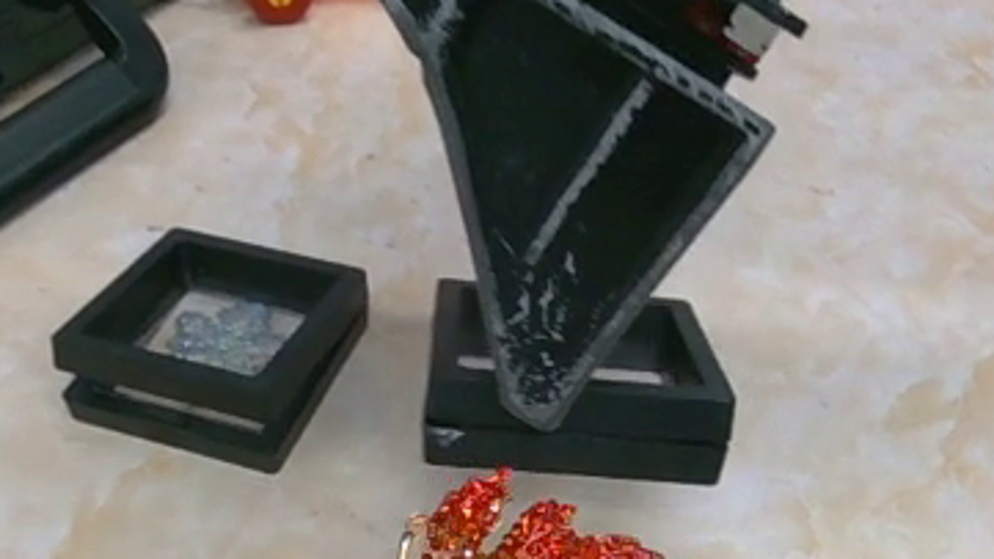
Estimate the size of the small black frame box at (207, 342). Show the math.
Actual span ≈ 7.4 cm
Opposite edges: (83, 310), (333, 376)
Apparent span = √((333 − 83)² + (376 − 310)²) = 259 px
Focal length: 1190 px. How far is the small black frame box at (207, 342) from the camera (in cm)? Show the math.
Distance from the camera = focal length × actual span / apparent span = 1190 × 7.4 / 259 = 34.0 cm
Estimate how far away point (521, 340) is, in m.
0.247
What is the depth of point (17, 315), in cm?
38.4
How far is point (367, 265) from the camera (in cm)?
40.0
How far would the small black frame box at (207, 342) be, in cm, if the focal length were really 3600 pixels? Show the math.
Distance from the camera = focal length × actual span / apparent span = 3600 × 7.4 / 259 = 102.9 cm
